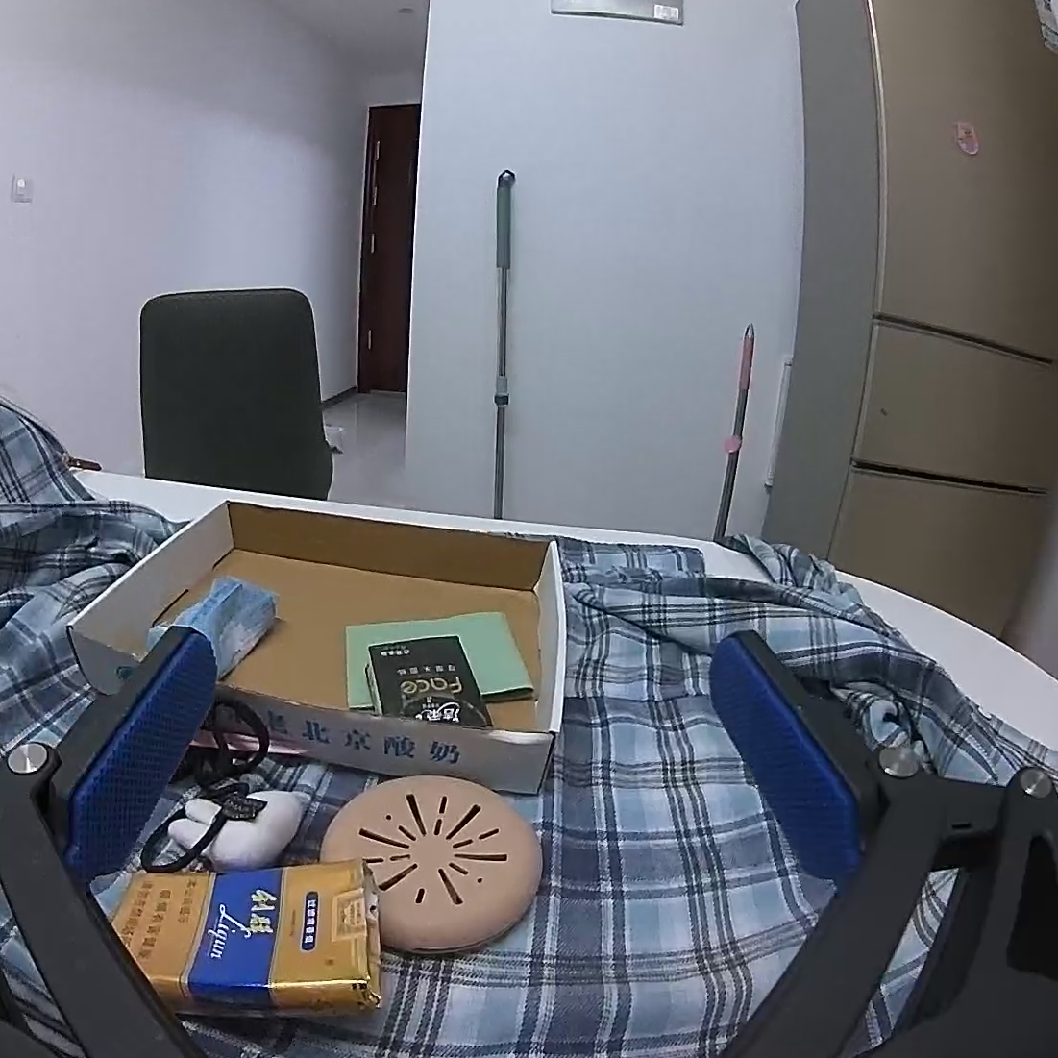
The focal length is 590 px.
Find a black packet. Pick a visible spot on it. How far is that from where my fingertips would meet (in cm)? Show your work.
Where the fingertips would meet: at (461, 625), depth: about 12.9 cm
Black packet: at (428, 686), depth: about 26.3 cm
Ahead = object depth - fingertip depth = 26.3 - 12.9 = 13.4 cm
Right of the fingertips: about -1.5 cm
Down from the fingertips: about 6.9 cm
Straight-line distance = sqrt(ahead^2 + right^2 + down^2) = sqrt(13.4^2 + (-1.5)^2 + 6.9^2) = 15.1 cm
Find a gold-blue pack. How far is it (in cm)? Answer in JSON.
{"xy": [250, 936], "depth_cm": 12.1}
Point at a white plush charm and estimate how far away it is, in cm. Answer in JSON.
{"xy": [254, 832], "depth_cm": 16.6}
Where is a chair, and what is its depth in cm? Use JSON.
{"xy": [235, 388], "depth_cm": 109.5}
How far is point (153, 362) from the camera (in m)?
1.031
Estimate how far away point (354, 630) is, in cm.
33.5
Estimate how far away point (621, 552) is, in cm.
47.1
